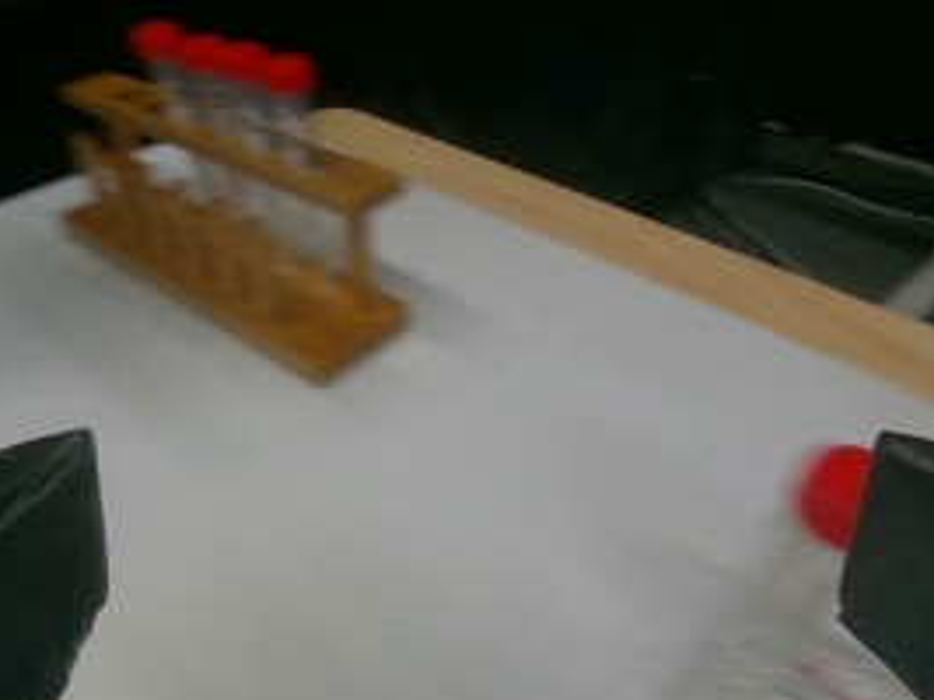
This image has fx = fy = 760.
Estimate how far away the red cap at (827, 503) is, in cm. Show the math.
True size ~ 1.9 cm
Edge pixels: (820, 536), (842, 447)
Size in the image = sqrt((842 - 820)**2 + (536 - 447)**2) = 92 px
Depth = focal length * true size / size in the image = 760 * 1.9 / 92 = 15.7 cm
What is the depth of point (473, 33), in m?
1.486
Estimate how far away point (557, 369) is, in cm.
37.8
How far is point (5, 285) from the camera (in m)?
0.448
